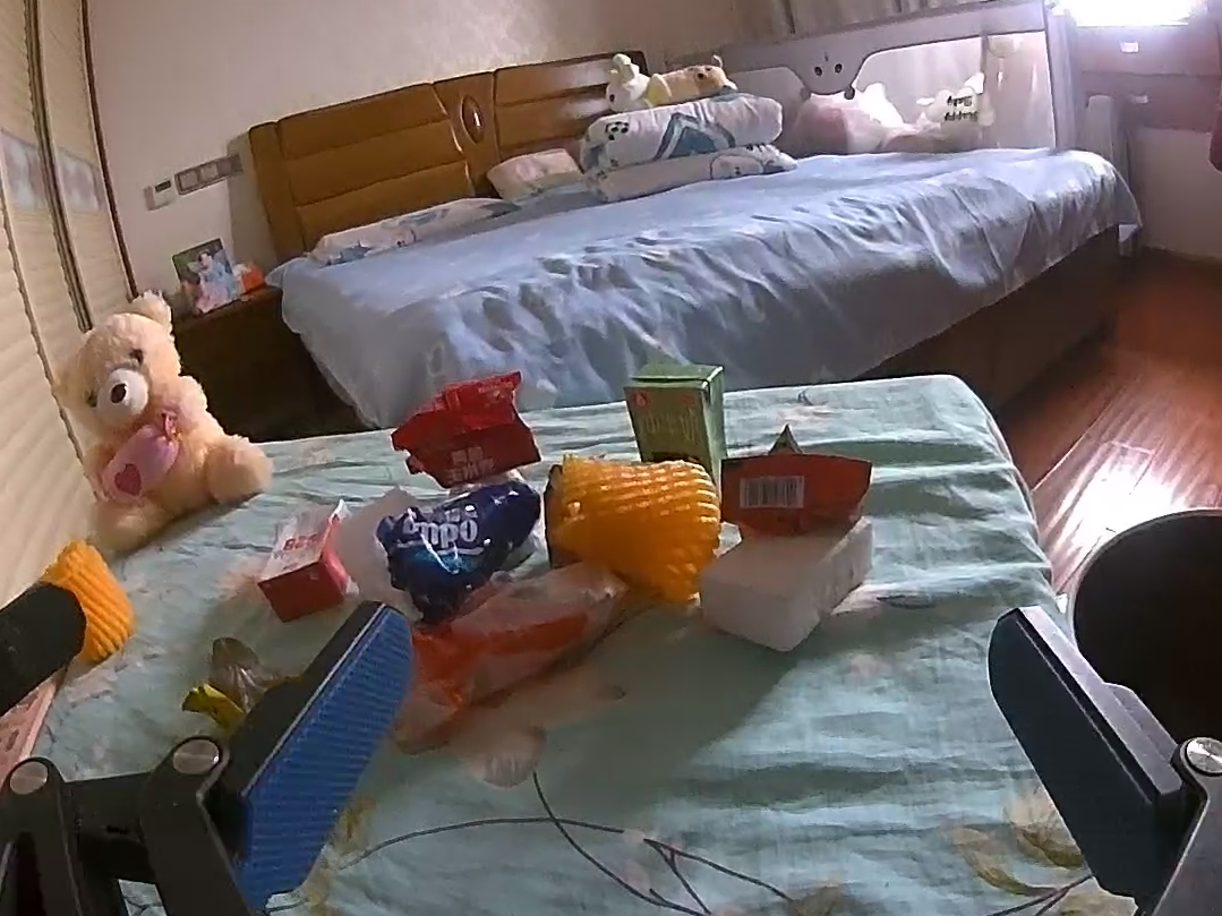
**Question:** Of the statements the white foam block at pixel [771, 588] is nearer or the teddy bear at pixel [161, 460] is nearer, regarding closeness to the lens, which one is an error?
A. the white foam block is nearer B. the teddy bear is nearer
**Answer:** B.

**Question:** Would it be wrong to deny that the white foam block at pixel [771, 588] is to the right of the teddy bear, from the camera's perspective?
A. yes B. no
**Answer:** A.

**Question:** Suppose both were swapped for identical balls at the same spots. Which ball would appear tinier, the white foam block at pixel [771, 588] or the teddy bear?
A. the teddy bear B. the white foam block
**Answer:** A.

**Question:** Where would you grab the teddy bear, its right or left side, to pull it out toward the nearest side edge of the image?
A. left B. right
**Answer:** A.

